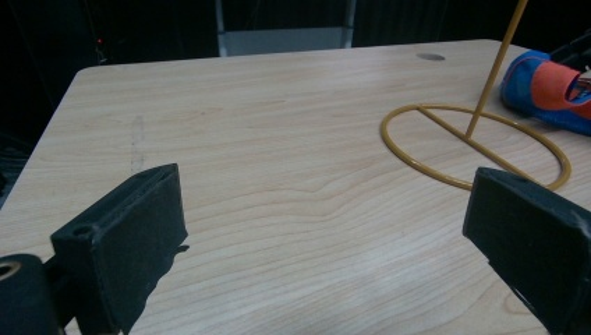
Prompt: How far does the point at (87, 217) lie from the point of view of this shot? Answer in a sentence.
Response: I'd say 62 millimetres.

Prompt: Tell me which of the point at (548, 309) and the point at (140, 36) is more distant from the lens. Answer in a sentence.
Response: The point at (140, 36), it's more distant.

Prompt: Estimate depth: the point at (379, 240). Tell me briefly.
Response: Roughly 185 millimetres.

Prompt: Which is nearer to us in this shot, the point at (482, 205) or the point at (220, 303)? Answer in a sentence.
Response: The point at (482, 205) sits closer.

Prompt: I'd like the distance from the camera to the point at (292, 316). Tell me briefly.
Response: Close to 145 millimetres.

